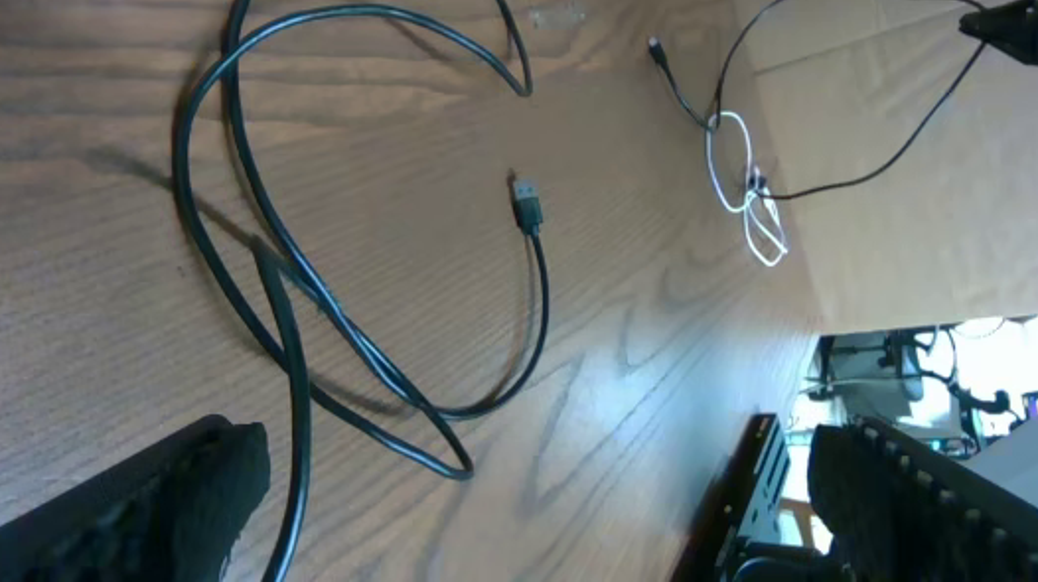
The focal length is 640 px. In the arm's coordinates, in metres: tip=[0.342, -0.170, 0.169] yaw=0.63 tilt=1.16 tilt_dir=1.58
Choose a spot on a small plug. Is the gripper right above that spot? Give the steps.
Small plug: at (527, 210)
Going straight down, the gripper lands at: (71, 465)
Offset right in the picture ~ 0.207 m
Offset up in the picture ~ 0.156 m
Picture right, in the arm's axes = (cos(yaw), sin(yaw)) = (cos(0.63), sin(0.63)) = (0.808, 0.589)
Picture up, in the arm's axes = (-sin(yaw), cos(yaw)) = (-0.589, 0.808)
Move = offset right * picture right + offset up * picture up = 0.207 * (0.808, 0.589) + 0.156 * (-0.589, 0.808) = (0.075, 0.248) m
New position = tip + move = (0.342, -0.170) + (0.075, 0.248) = (0.417, 0.078) m
Length of the move = sqrt(0.075**2 + 0.248**2) = 0.259 m
Lined up (within 0.02 m)? 0.259 >= 0.02, so no
